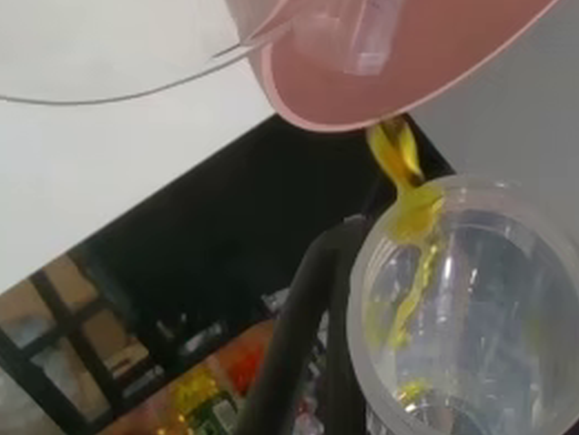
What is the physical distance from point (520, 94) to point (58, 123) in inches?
14.62

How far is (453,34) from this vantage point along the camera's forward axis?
261 millimetres

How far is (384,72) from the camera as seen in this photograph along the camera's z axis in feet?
0.836

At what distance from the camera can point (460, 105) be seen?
643mm

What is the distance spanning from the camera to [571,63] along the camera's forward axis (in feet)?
1.497

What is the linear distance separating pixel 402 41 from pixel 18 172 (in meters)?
0.154

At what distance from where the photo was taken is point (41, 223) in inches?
13.22

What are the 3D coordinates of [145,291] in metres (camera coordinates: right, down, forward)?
(-0.165, 0.089, 0.873)

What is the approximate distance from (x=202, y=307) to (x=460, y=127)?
377 mm

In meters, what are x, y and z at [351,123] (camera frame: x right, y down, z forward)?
(0.021, -0.030, 0.238)

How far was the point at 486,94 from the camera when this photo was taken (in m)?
0.593

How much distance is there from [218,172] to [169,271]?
0.427ft

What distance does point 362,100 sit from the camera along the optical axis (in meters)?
0.246

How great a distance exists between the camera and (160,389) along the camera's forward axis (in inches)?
31.84

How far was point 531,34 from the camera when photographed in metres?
0.480

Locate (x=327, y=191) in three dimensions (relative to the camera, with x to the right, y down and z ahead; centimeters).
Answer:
(4.7, -2.9, 85.9)
